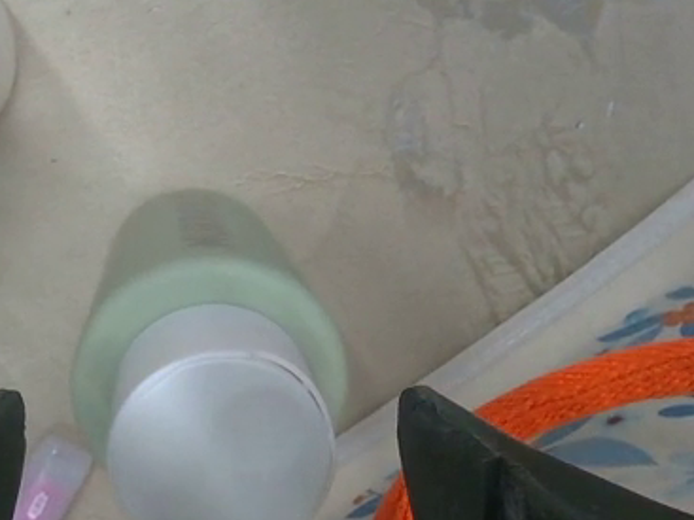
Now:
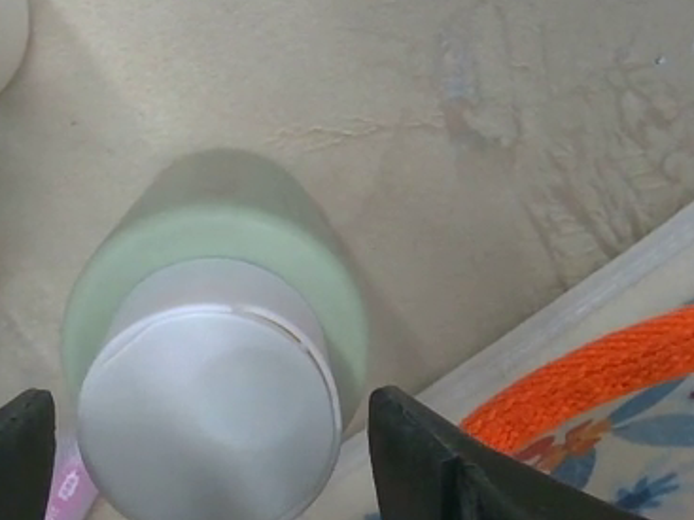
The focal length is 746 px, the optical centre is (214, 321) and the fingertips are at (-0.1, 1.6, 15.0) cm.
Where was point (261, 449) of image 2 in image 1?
[270, 475]
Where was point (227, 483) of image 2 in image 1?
[240, 505]
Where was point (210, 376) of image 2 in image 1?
[229, 414]
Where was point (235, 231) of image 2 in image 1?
[237, 281]
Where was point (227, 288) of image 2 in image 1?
[239, 334]
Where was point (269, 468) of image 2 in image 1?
[276, 491]
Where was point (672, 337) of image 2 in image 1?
[601, 378]
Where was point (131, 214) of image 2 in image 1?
[119, 253]
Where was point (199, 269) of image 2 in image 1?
[208, 315]
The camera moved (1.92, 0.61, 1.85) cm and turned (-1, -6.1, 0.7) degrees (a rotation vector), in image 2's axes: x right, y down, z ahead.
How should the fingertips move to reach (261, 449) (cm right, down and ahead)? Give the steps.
Match in image 1: (270, 475)
Lens distortion: small
With the camera's turn undone = (270, 475) rotated by (1, 6.1, -0.7) degrees = (352, 462)
Parallax in x = 352 - 261 = 91 px
Pixels from centre = 352 - 214 = 138 px
Depth = (focal length * move right - pixels from centre * move ahead) / parallax = (746 * 1.92 - 138 * 1.85) / 91 = (1432.32 - 255.3) / 91 = 1177.02 / 91 = 12.9 cm
Right of the camera = (x - centre x) * depth / focal length = (261 - 214) * 12.9 / 746 = 0.8 cm
Down from the camera = (y - centre y) * depth / focal length = (449 - 321) * 12.9 / 746 = 2.2 cm
Offset = (right, down, depth) - fingertips = (0.8, 2.2, 12.9) - (-0.1, 1.6, 15.0) = (0.9, 0.6, -2.1) cm
Between the fingers? maybe
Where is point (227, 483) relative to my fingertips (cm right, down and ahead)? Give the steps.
Match in image 1: (240, 505)
Lens distortion: small
With the camera's turn undone = (240, 505) rotated by (1, 6.1, -0.7) degrees = (322, 492)
Parallax in x = 322 - 227 = 95 px
Pixels from centre = 322 - 214 = 108 px
Depth = (focal length * move right - pixels from centre * move ahead) / parallax = (746 * 1.92 - 108 * 1.85) / 95 = (1432.32 - 199.8) / 95 = 1232.52 / 95 = 13.0 cm
Right of the camera = (x - centre x) * depth / focal length = (227 - 214) * 13.0 / 746 = 0.2 cm
Down from the camera = (y - centre y) * depth / focal length = (483 - 321) * 13.0 / 746 = 2.8 cm
Offset = (right, down, depth) - fingertips = (0.2, 2.8, 13.0) - (-0.1, 1.6, 15.0) = (0.3, 1.2, -2.0) cm
Between the fingers? yes
